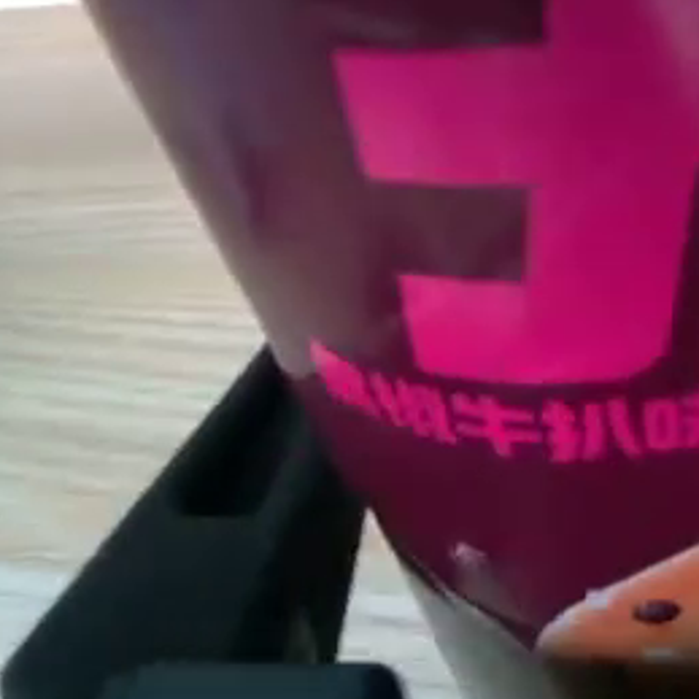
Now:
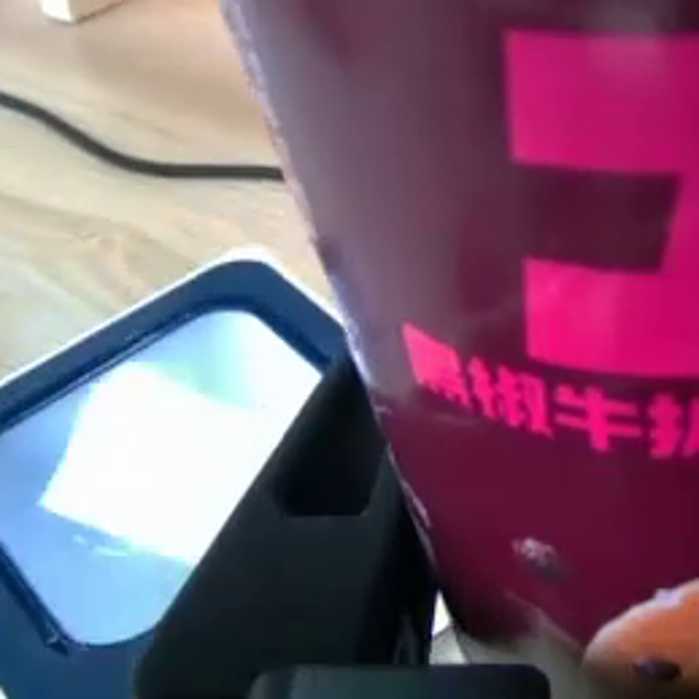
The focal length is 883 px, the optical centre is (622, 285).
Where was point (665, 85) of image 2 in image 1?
moved
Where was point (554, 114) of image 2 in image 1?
moved
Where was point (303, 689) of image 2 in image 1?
on the gripper
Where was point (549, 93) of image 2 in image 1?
moved
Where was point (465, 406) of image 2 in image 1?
on the gripper
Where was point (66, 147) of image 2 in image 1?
out of view
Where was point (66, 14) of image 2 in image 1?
out of view
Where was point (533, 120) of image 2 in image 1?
moved
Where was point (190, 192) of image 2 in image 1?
out of view
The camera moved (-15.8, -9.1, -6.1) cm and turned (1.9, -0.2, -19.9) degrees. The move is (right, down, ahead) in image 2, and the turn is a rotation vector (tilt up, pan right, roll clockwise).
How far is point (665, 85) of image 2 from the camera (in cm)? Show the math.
In image 1: it moved, so can't triangulate
Depth by eye: about 4.3 cm
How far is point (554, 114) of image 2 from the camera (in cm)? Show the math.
In image 1: it moved, so can't triangulate
Depth by eye: about 4.5 cm
